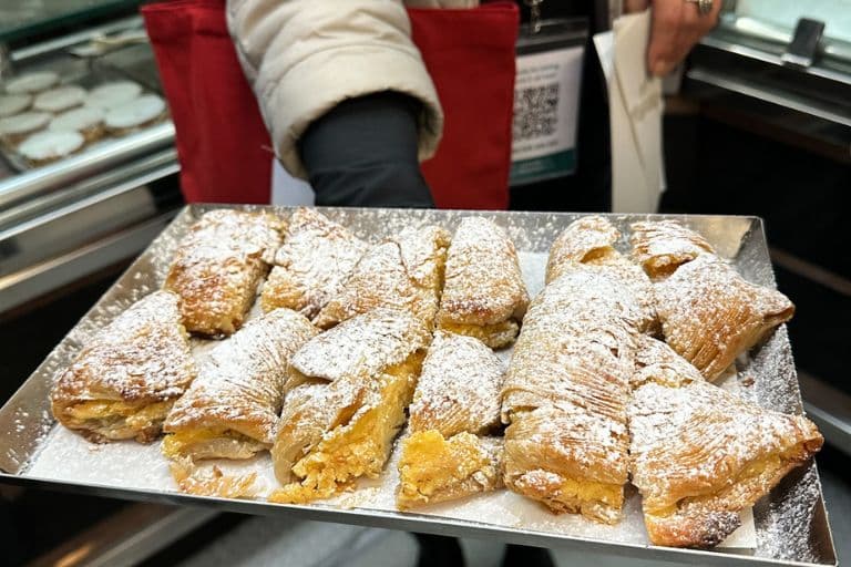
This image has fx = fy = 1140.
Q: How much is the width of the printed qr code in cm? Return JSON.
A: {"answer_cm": 3.8}
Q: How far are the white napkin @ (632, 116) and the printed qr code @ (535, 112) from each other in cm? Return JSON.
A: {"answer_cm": 10.9}
